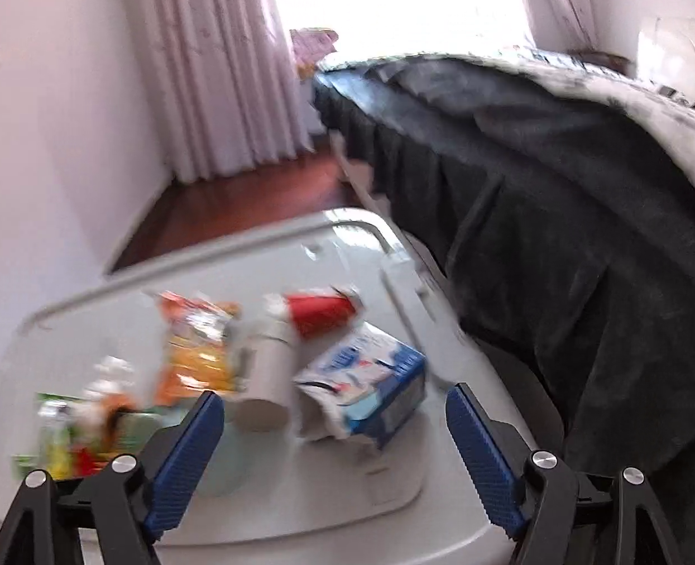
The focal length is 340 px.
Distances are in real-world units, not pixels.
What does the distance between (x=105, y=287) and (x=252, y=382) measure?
0.360m

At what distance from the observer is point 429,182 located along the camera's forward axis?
0.370 metres

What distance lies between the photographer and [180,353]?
0.816ft

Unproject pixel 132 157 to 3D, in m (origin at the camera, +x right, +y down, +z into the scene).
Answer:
(-1.022, -0.622, 1.340)

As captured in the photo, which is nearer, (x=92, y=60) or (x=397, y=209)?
(x=397, y=209)

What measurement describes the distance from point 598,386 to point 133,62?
2177 mm

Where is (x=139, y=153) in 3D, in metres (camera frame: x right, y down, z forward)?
(-1.037, -0.675, 1.419)

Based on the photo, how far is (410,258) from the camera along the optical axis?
1.202ft

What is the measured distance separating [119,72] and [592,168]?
189.4 cm

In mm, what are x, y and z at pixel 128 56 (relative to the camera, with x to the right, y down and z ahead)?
(-1145, -1244, 1253)

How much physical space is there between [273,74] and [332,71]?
28.88 inches

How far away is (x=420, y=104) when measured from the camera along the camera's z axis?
1.375ft

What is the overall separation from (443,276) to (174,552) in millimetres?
358

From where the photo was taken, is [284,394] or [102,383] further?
[102,383]

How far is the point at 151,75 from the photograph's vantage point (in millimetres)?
1438

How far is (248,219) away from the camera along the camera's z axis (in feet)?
4.536

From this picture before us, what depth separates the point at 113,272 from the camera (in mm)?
1081

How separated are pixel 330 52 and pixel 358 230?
1901 millimetres

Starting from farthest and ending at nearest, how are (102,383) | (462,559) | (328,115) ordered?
1. (328,115)
2. (102,383)
3. (462,559)

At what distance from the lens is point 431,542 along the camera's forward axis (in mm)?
156

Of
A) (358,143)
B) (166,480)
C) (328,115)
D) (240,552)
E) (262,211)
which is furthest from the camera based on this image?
(262,211)

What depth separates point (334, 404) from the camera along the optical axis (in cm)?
19.3

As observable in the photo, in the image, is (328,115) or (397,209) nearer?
(397,209)
